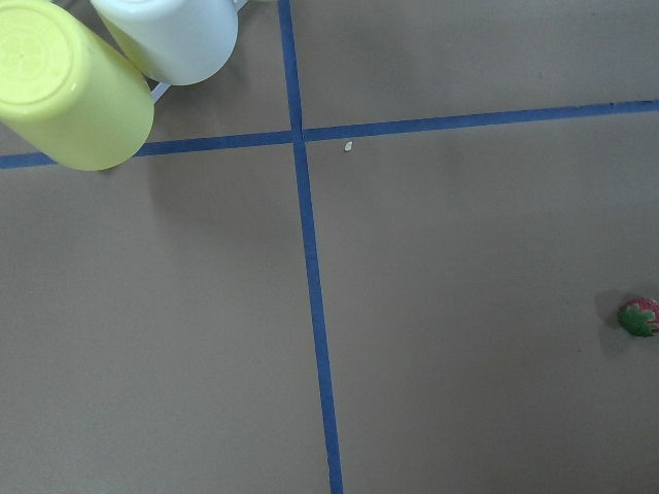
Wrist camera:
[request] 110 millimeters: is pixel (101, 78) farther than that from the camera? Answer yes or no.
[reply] Yes.
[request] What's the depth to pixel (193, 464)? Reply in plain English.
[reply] Around 368 millimeters.
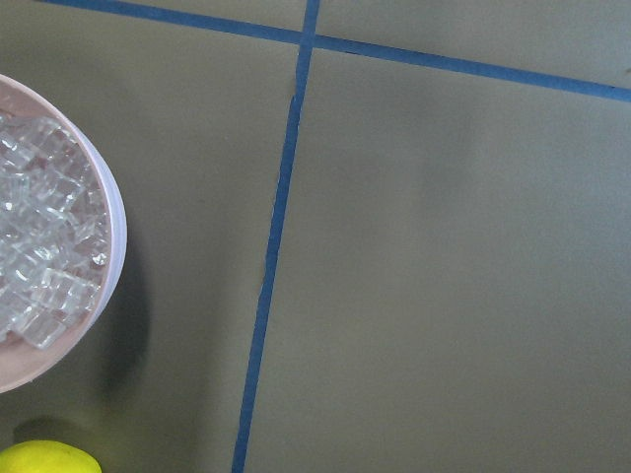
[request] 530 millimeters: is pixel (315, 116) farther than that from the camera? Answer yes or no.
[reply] No.
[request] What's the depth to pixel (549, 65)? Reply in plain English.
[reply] Around 366 millimeters.
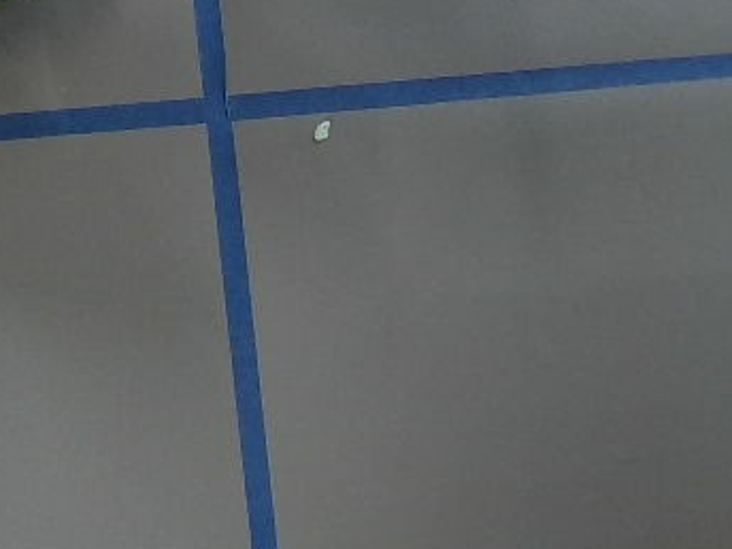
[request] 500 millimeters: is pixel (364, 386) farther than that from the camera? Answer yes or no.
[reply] No.
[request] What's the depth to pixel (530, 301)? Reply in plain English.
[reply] Around 393 millimeters.
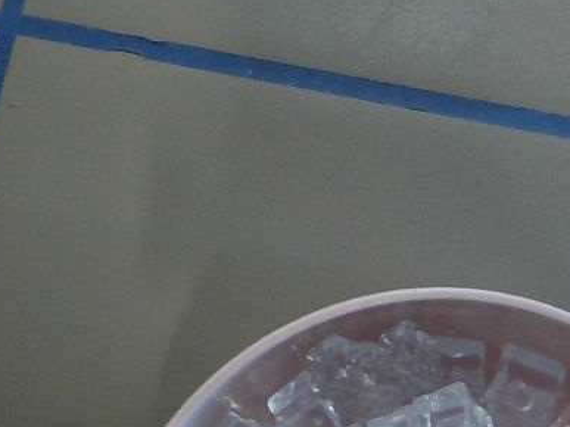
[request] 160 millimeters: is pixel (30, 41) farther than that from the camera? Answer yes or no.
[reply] Yes.
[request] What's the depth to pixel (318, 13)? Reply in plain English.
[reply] Around 315 millimeters.
